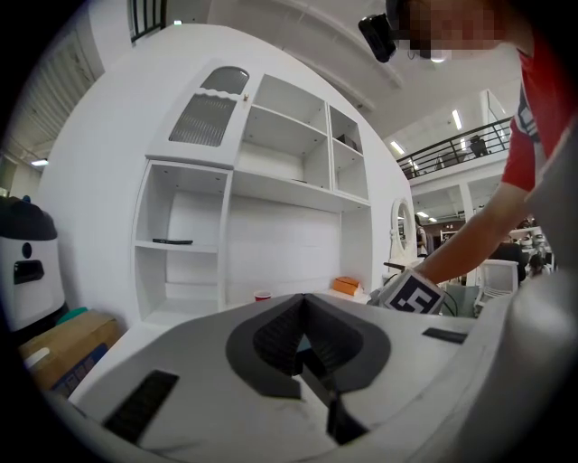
Operator: What's the camera depth reading for the point at x=381, y=257?
A. 161.9 centimetres
B. 241.0 centimetres
C. 108.8 centimetres
Robot: C
Operator: From the camera, how far is the point at x=325, y=189?
A. 54.6 centimetres
B. 174.6 centimetres
C. 97.6 centimetres
Robot: A
Operator: The point at x=392, y=191 further away than the point at x=331, y=223?
A. Yes
B. No
Robot: A
Operator: how far away is the point at x=393, y=234 from the camera in this shot
A. 120.3 centimetres
B. 208.8 centimetres
C. 362.5 centimetres
D. 69.3 centimetres
Robot: A
